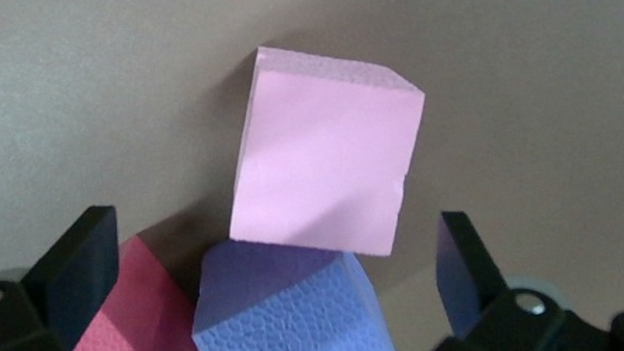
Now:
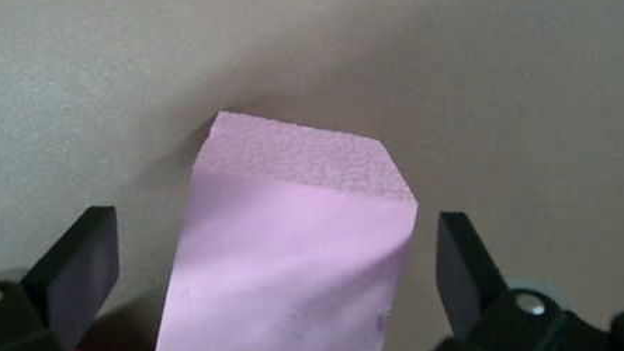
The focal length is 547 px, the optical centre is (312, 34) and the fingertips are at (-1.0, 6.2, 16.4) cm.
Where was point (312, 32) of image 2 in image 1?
out of view
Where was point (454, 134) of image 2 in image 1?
[446, 59]
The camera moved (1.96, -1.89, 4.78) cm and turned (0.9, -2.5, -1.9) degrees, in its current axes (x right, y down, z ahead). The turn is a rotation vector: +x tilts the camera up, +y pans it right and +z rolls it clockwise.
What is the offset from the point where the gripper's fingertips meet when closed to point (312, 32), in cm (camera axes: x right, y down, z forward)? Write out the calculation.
Same point in image 1: out of view, so can't triangulate
Depth by eye ≈ 19.4 cm
Right of the camera = (x - centre x) * depth / focal length = (312 - 312) * 19.4 / 547 = 0.0 cm
Down from the camera = (y - centre y) * depth / focal length = (32 - 34) * 19.4 / 547 = -0.1 cm
Offset = (right, down, depth) - fingertips = (0.0, -0.1, 19.4) - (-1.0, 6.2, 16.4) = (1.0, -6.3, 3.0) cm
Would the fingertips close on that exact spot? no
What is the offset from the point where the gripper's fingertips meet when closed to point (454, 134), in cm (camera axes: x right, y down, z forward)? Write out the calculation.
Same point in image 1: (446, 59)
Lens distortion: small
With the camera's turn undone = (446, 59) rotated by (-0.9, 2.5, 1.9) degrees = (471, 73)
Parallax in y = 73 - 134 = -61 px
Pixels from centre = 73 - 34 = 39 px
Depth = (focal length * move down - pixels from centre * move ahead) / parallax = (547 * (-1.89) - 39 * 4.78) / (-61) = (-1033.83 - 186.42) / (-61) = -1220.25 / (-61) = 20.0 cm
Right of the camera = (x - centre x) * depth / focal length = (454 - 312) * 20.0 / 547 = 5.2 cm
Down from the camera = (y - centre y) * depth / focal length = (134 - 34) * 20.0 / 547 = 3.7 cm
Offset = (right, down, depth) - fingertips = (5.2, 3.7, 20.0) - (-1.0, 6.2, 16.4) = (6.2, -2.5, 3.6) cm
Would the fingertips close on that exact spot? no
